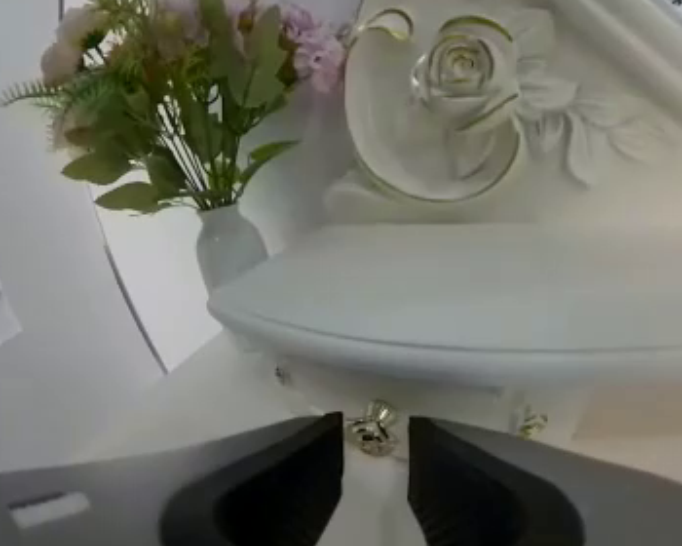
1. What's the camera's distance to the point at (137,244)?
Its depth is about 19.0 in.
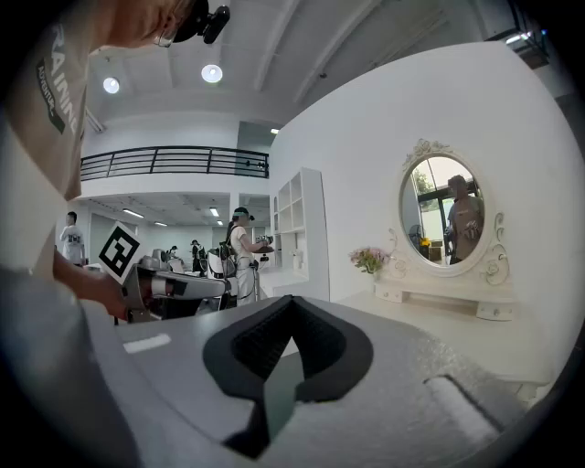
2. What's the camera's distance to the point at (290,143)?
Its depth is about 82.5 in.
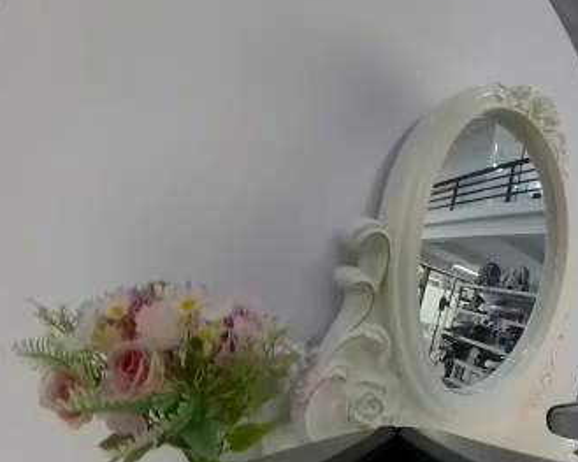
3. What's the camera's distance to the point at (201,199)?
Its depth is about 12.5 in.
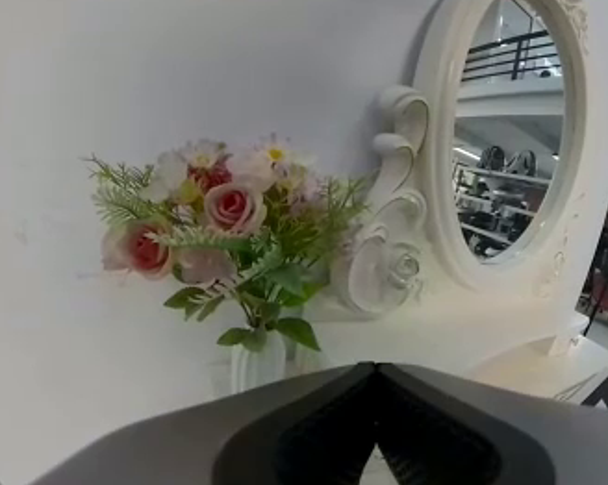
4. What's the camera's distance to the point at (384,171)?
Its depth is about 13.7 in.
